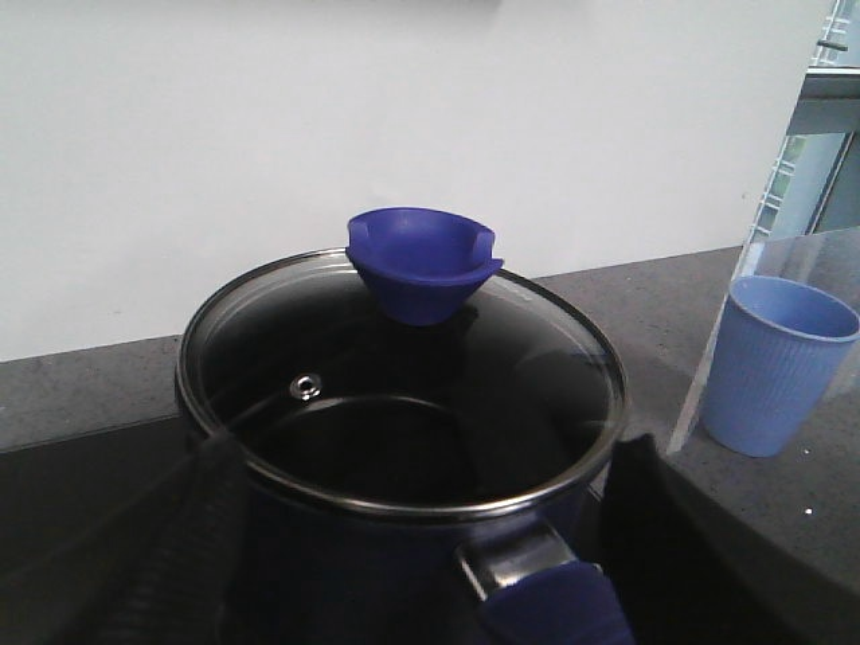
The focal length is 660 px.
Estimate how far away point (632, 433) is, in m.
0.457
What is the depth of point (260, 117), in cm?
44.8
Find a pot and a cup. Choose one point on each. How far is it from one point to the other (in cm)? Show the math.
Pot: pixel (368, 520), depth ≈ 18.6 cm
Cup: pixel (786, 335), depth ≈ 39.1 cm
Gap across the image ≈ 22.9 cm
Depth gap = 39.1 - 18.6 = 20.5 cm
Distance = √(gap across the image² + depth gap²) = √(22.9² + 20.5²) = 30.7 cm
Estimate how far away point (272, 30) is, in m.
0.428
